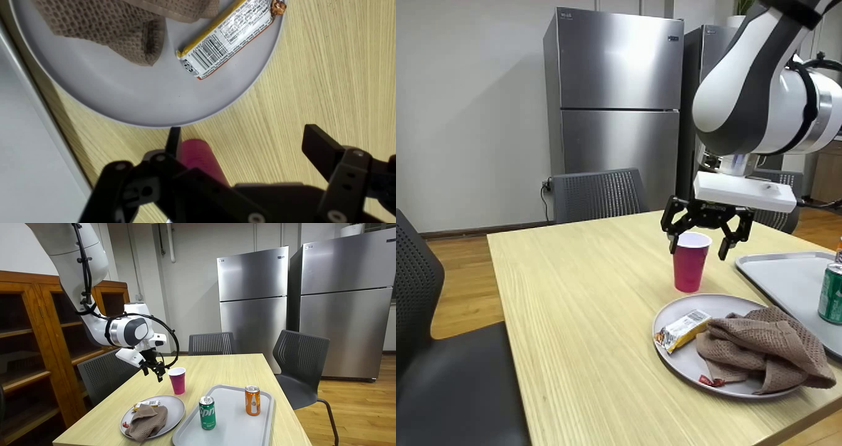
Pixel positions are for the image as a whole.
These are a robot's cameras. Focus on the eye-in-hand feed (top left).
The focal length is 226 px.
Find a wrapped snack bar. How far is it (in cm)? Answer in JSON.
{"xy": [229, 37], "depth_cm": 23.2}
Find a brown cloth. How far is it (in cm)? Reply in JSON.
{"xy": [130, 34], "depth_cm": 21.2}
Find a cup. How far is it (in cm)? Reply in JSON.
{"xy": [201, 158], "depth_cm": 29.0}
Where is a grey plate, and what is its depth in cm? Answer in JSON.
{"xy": [185, 102], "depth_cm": 29.1}
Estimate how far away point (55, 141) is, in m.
0.28
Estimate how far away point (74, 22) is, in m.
0.17
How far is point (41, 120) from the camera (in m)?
0.27
